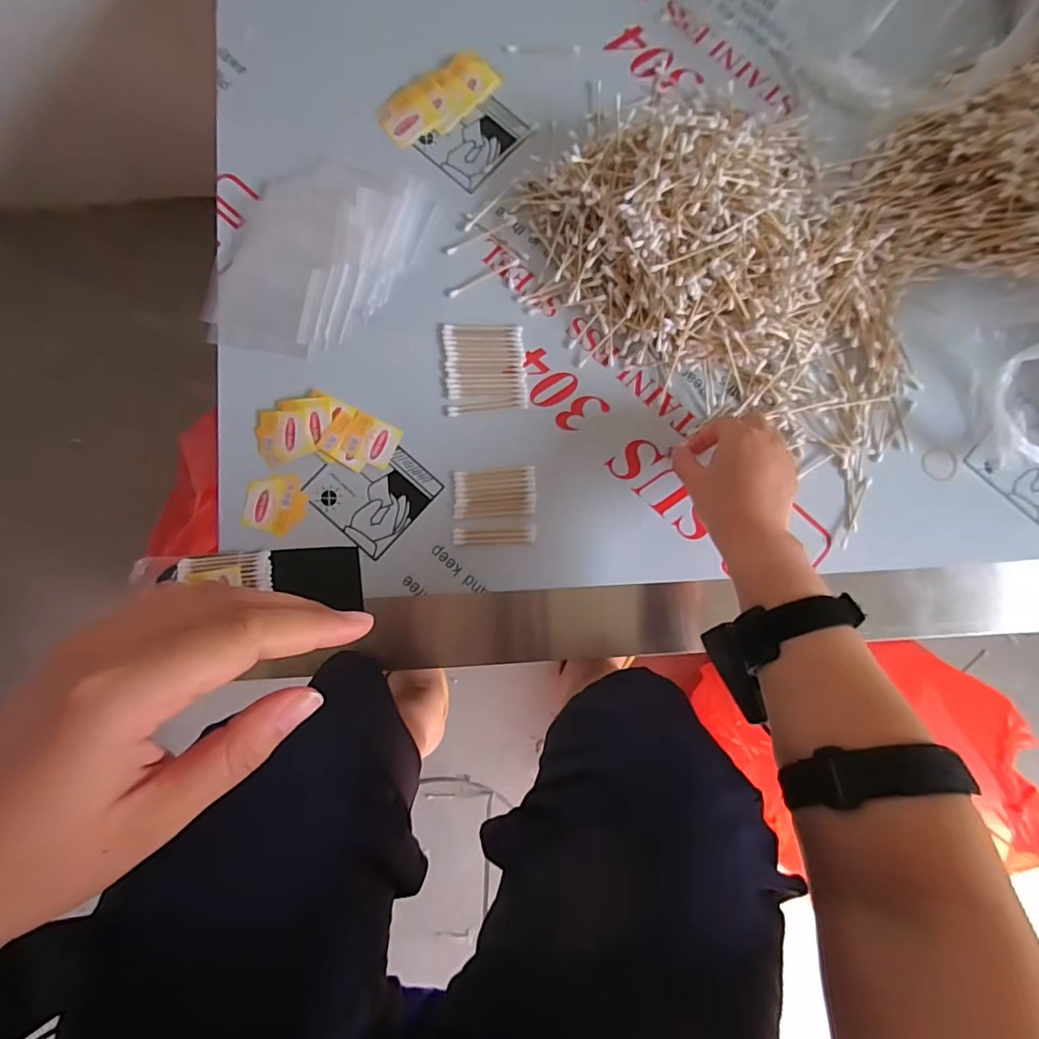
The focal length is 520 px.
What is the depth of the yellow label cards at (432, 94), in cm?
49.4
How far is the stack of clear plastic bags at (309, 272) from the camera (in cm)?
46.7
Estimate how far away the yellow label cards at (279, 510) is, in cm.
45.1
